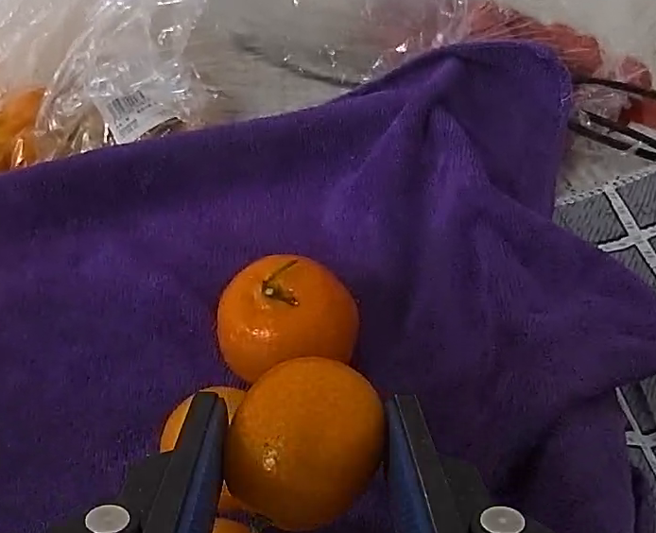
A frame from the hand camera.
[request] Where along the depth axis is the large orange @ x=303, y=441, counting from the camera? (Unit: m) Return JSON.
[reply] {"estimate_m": 0.102}
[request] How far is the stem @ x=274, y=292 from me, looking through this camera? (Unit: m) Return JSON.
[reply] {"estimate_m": 0.163}
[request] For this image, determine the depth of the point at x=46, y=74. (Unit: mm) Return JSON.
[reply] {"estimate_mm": 306}
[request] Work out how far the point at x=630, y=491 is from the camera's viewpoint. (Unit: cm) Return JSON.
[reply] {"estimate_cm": 11.4}
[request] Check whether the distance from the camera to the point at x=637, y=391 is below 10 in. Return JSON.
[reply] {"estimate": true}
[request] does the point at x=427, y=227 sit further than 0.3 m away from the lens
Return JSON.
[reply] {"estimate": false}
